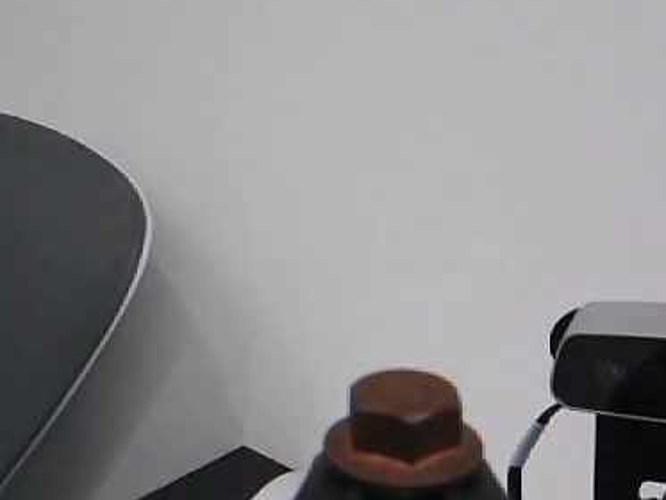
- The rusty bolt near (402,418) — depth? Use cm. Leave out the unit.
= 9.8
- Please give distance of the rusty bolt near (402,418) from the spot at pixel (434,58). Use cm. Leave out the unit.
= 66.0
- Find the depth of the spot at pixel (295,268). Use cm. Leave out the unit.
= 83.3
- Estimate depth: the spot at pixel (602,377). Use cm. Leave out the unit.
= 21.7
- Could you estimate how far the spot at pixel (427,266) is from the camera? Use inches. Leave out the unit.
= 30.2
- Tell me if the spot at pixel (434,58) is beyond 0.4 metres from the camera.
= Yes.
